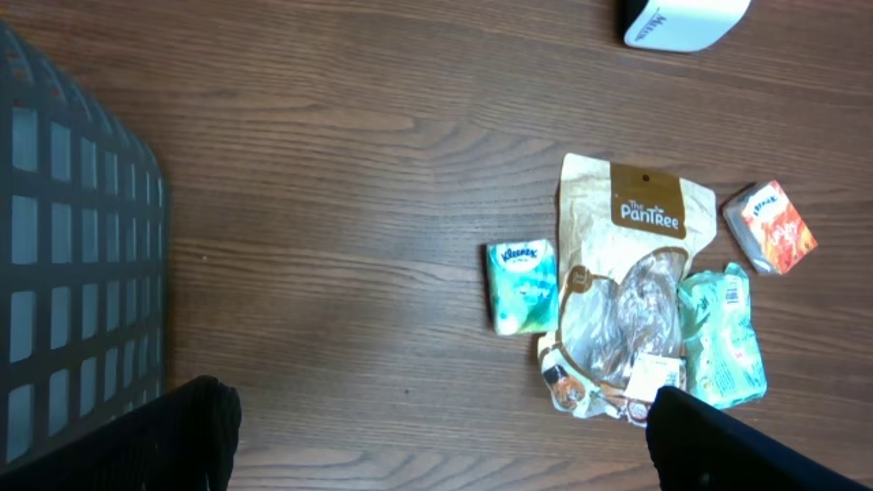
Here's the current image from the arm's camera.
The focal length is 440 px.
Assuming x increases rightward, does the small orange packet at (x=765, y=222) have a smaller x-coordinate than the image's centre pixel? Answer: no
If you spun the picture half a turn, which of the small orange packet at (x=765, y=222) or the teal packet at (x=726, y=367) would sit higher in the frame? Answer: the teal packet
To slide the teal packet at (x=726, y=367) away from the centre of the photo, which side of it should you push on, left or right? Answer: left
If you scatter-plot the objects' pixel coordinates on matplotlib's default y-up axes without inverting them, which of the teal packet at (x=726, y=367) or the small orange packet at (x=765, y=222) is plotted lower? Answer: the small orange packet
